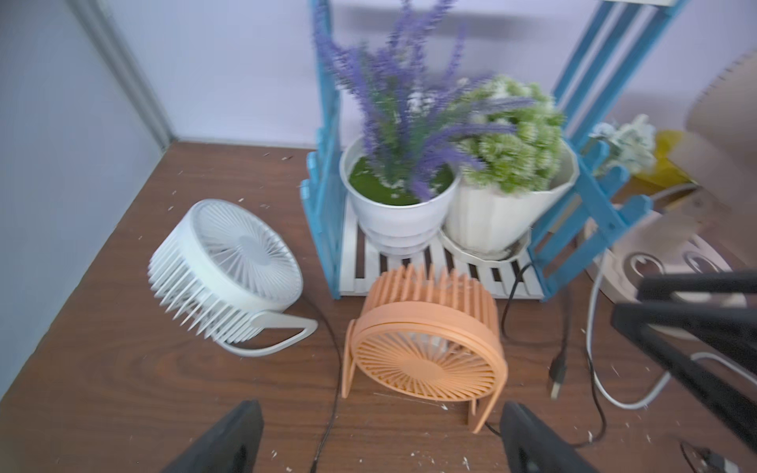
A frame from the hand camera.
<question>What's the depth of the small white fan in this frame?</question>
<answer>229mm</answer>
<question>I'm wondering whether the small white fan is less wide than 100mm. True or false?</question>
<answer>false</answer>
